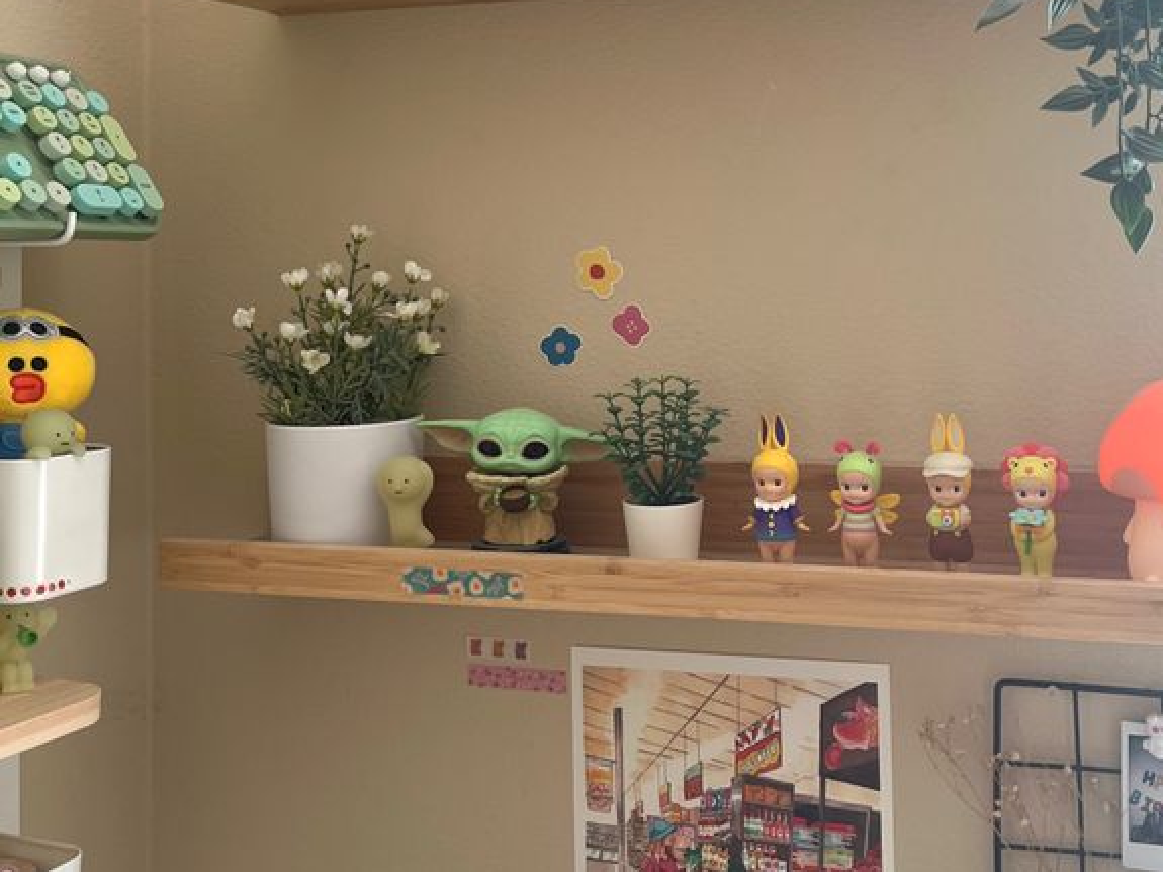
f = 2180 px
The z-distance from the camera to the baby yoda figurine at (516, 474) is one hundred twenty-one centimetres.
